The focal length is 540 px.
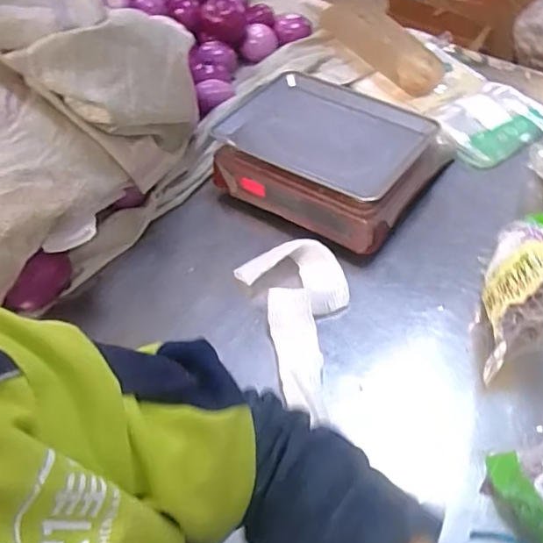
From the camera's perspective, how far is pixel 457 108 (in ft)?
3.613

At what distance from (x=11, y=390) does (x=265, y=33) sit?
49.48 inches

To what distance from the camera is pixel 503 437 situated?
64.6 cm

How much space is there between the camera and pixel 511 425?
65.3 cm

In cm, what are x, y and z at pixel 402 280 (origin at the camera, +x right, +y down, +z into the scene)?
(21.1, 1.4, 84.2)

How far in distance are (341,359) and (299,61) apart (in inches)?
31.18

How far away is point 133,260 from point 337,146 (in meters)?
0.392

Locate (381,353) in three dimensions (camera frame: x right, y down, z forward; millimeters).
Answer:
(158, 117, 756)

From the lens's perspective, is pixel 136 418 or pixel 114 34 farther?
pixel 114 34

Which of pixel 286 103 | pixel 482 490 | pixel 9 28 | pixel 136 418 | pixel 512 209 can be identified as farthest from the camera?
pixel 286 103

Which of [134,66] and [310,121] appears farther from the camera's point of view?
[310,121]

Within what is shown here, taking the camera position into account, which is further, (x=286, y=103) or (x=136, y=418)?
(x=286, y=103)

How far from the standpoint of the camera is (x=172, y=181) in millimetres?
1022

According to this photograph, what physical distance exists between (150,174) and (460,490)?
64.9 cm

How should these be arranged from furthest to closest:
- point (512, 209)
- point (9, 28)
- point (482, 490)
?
point (512, 209) → point (9, 28) → point (482, 490)

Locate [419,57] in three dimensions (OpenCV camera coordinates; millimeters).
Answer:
(348, -501, 1213)

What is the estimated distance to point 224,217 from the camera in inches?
39.26

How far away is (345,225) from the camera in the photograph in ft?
2.790

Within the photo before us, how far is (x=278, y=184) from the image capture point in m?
0.921

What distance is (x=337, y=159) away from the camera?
2.930ft

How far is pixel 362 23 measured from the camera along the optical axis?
1.302 meters

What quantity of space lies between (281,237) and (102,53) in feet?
1.191

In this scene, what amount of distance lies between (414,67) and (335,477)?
3.611 ft
